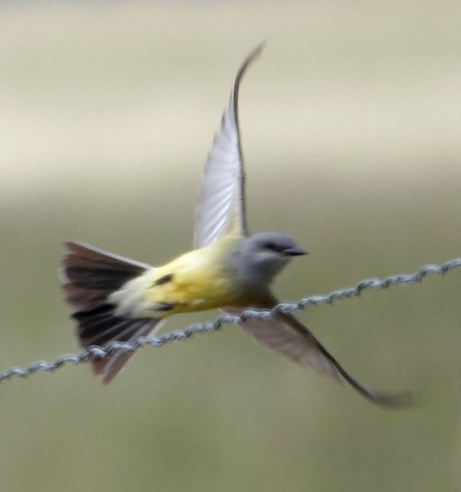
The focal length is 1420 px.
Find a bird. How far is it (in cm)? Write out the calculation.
Position in the image: (199, 274)
Opposite edges: (64, 274), (405, 392)
Size in pixels = √((405 − 64)² + (392 − 274)²) = 361 px
Actual size ≈ 24.0 cm
Distance from the camera = focal length × actual size ÷ size in pixels = 1420 × 24.0 ÷ 361 = 94.4 cm
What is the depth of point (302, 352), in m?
0.94
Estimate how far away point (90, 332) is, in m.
0.95
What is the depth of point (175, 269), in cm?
92.0
